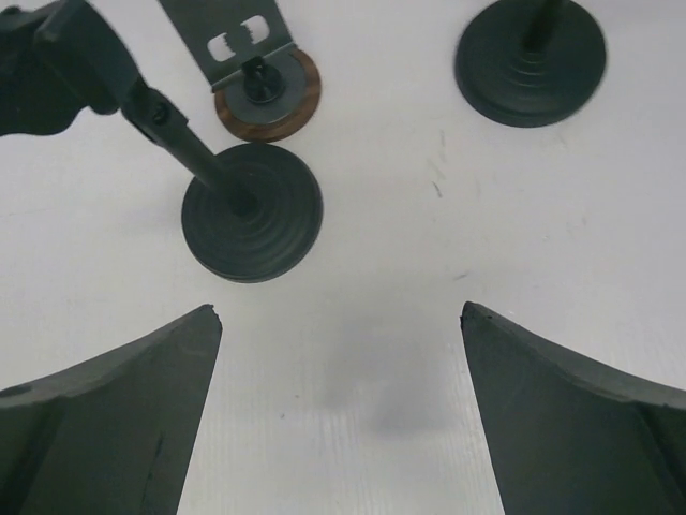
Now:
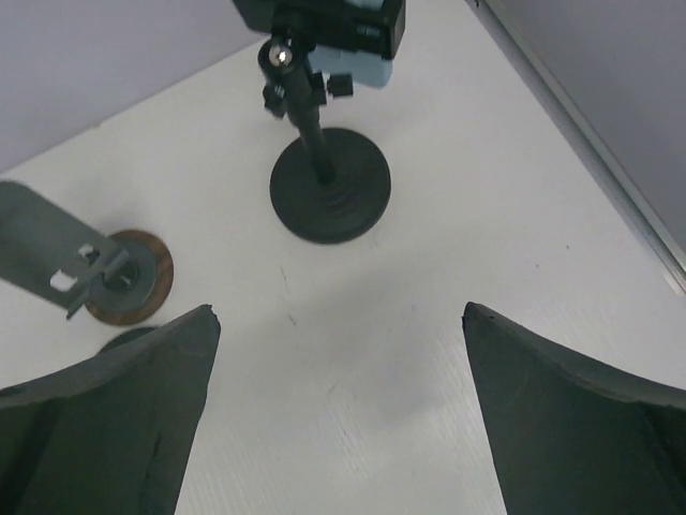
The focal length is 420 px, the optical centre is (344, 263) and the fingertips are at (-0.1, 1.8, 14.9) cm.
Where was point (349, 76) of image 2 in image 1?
out of view
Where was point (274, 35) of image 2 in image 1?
out of view
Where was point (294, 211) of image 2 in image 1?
[478, 66]
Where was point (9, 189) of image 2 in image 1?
out of view
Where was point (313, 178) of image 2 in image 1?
[519, 38]
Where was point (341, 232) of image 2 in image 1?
[523, 112]
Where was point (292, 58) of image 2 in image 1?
out of view
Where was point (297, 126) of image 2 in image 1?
out of view
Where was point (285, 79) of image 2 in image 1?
out of view
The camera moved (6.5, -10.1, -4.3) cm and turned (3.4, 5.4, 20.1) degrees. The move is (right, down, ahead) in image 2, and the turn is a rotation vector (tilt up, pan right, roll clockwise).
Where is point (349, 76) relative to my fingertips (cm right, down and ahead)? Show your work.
In image 1: out of view, so can't triangulate
Depth by eye ≈ 24.8 cm
Right of the camera = (x - centre x) × depth / focal length = (349 - 344) × 24.8 / 420 = 0.3 cm
Down from the camera = (y - centre y) × depth / focal length = (76 - 263) × 24.8 / 420 = -11.0 cm
Offset = (right, down, depth) - fingertips = (0.3, -11.0, 24.8) - (-0.1, 1.8, 14.9) = (0.4, -12.8, 9.9) cm
Between the fingers? no
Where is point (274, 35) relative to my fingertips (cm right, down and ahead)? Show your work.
In image 1: out of view, so can't triangulate
Depth by eye ≈ 22.2 cm
Right of the camera = (x - centre x) × depth / focal length = (274 - 344) × 22.2 / 420 = -3.7 cm
Down from the camera = (y - centre y) × depth / focal length = (35 - 263) × 22.2 / 420 = -12.1 cm
Offset = (right, down, depth) - fingertips = (-3.7, -12.1, 22.2) - (-0.1, 1.8, 14.9) = (-3.6, -13.9, 7.3) cm
Between the fingers? no
